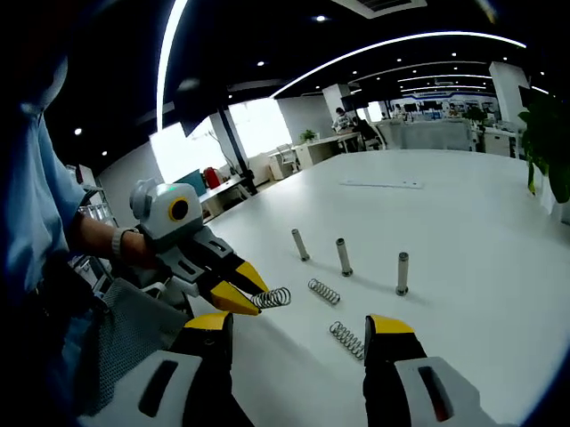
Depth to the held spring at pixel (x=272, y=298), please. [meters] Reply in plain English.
It's roughly 0.16 m from the lens.
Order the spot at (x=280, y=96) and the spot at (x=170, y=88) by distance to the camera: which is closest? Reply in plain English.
The closer one is the spot at (x=170, y=88).
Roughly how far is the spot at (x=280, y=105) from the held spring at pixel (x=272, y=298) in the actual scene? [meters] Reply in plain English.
Somewhere around 5.26 m.
